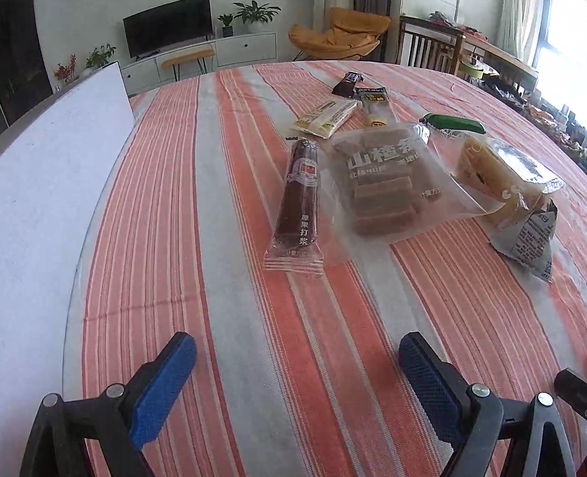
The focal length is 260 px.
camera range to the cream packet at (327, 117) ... 23.2 centimetres
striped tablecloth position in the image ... (250, 353)
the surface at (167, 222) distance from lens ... 16.5 centimetres
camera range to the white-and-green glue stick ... No white-and-green glue stick in this image
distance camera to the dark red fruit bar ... 15.2 centimetres
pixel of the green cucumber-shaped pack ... (455, 123)
